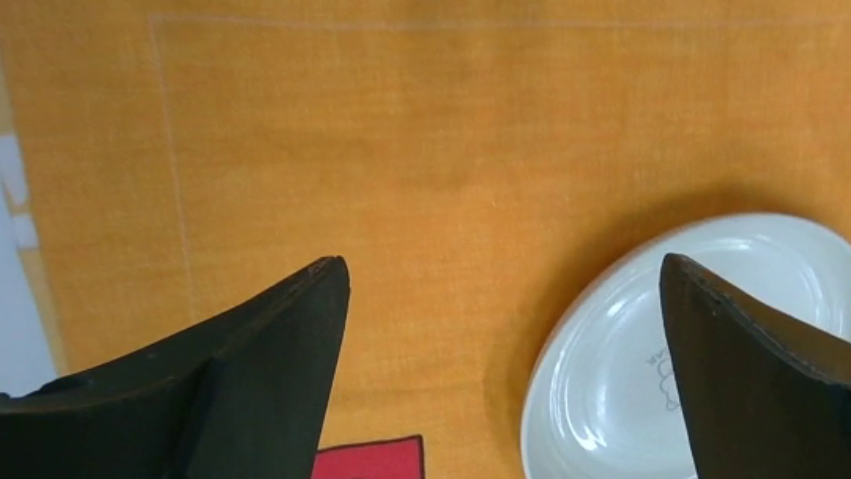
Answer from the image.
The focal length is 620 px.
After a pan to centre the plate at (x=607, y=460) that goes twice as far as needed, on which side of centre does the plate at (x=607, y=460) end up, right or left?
left

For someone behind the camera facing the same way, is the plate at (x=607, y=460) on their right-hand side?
yes

